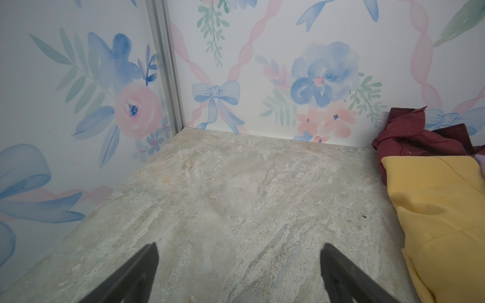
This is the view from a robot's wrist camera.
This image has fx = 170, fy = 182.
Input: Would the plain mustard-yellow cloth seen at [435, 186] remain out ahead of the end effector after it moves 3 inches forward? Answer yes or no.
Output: Yes.
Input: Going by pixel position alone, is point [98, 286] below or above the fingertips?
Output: Below.
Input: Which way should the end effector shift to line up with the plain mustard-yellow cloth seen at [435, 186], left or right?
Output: Right.
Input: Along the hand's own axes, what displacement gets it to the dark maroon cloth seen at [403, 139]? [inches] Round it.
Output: Right: 14 inches, down: 2 inches and forward: 10 inches.
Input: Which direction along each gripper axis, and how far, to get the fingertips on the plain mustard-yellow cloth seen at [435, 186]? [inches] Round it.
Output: Right: 12 inches, down: 3 inches and forward: 6 inches.
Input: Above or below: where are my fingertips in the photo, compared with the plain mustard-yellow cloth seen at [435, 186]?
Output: Below.
